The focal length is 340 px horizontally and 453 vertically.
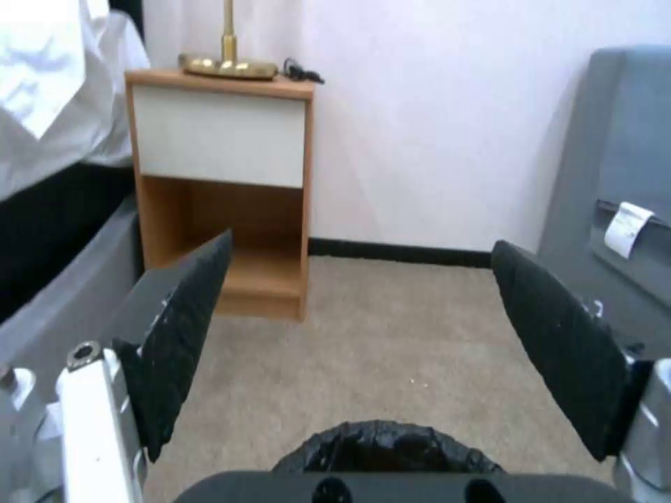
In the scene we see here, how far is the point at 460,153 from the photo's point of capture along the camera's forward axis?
3.663ft

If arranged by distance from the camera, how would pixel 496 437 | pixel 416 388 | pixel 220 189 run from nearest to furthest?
pixel 496 437 < pixel 416 388 < pixel 220 189

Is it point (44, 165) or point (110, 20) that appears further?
point (110, 20)

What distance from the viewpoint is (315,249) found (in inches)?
46.51

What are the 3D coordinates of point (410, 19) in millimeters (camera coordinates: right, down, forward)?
(221, -513, 1003)

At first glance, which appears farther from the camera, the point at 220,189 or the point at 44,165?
the point at 220,189

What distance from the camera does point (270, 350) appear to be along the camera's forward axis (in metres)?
0.805

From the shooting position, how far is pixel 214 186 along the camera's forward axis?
1077 millimetres

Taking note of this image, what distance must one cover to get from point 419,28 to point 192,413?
96.7 cm

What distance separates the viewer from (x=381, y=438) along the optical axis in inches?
11.99

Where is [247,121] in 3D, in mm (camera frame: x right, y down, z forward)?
(-192, -211, 737)

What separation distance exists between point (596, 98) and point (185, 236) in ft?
4.104

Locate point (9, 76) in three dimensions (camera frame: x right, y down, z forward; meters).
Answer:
(-0.409, -0.164, 0.423)

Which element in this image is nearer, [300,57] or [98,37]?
[98,37]

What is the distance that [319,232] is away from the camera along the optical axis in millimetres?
1173

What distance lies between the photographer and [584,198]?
1004mm

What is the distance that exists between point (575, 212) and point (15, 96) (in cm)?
129.1

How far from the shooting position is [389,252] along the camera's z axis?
1197 mm

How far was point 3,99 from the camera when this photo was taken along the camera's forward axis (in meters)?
0.423

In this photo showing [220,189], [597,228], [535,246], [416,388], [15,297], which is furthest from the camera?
[535,246]

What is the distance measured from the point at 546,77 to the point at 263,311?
39.70 inches

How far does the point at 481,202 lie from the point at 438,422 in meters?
0.676

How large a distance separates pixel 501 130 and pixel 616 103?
0.958 ft
